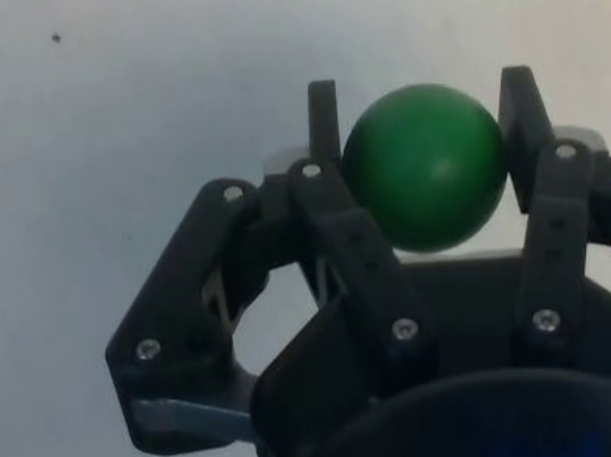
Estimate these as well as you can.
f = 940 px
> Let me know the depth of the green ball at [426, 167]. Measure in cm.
20.1 centimeters
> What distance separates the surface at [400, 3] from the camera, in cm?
33.9 centimeters
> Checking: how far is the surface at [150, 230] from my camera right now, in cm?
38.6 centimeters
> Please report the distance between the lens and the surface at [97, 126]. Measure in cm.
36.1 centimeters
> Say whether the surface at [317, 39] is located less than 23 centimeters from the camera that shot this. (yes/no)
no
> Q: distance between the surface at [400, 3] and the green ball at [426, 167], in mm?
154 millimeters
